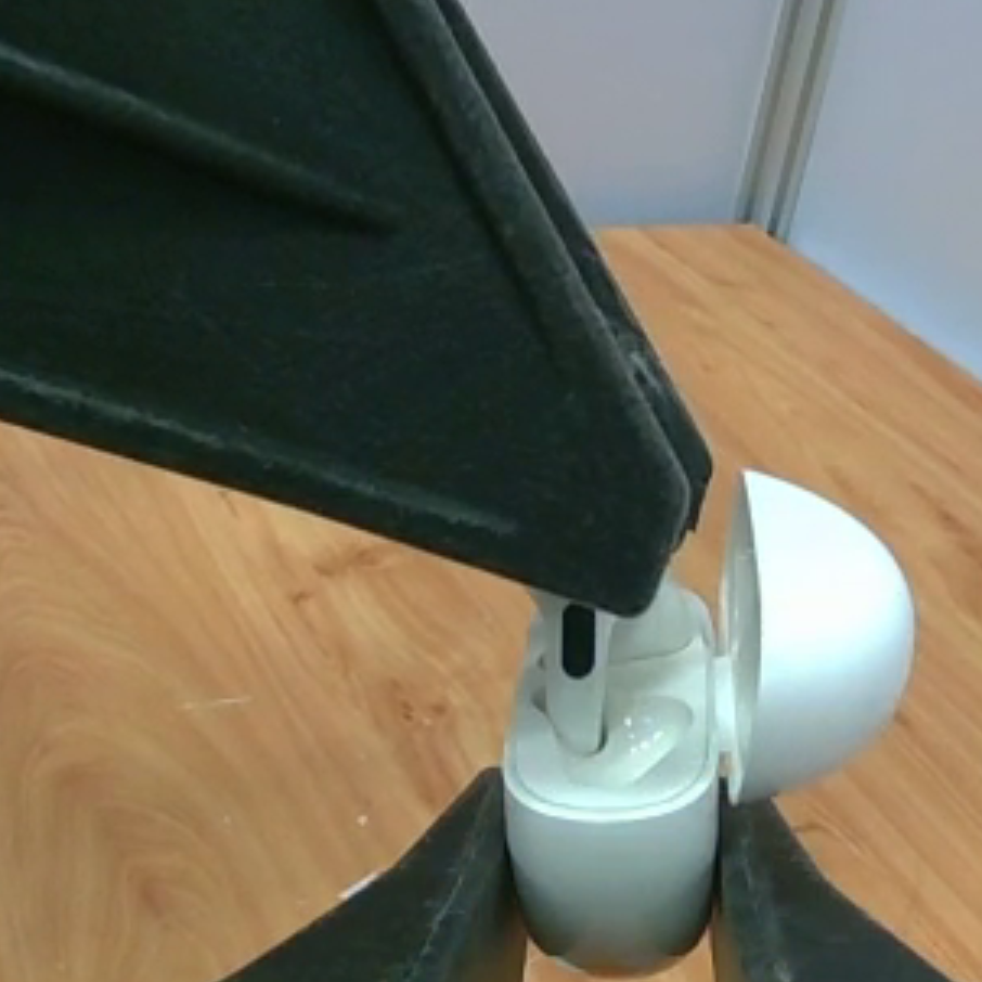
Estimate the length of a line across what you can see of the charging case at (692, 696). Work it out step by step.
True span: about 4.8 cm
Edge pixels: (522, 892), (851, 515)
Apparent span = sqrt((851 - 522)^2 + (892 - 515)^2) = 500 px
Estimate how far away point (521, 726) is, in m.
0.12
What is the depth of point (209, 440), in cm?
9.9
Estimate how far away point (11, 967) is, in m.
0.33
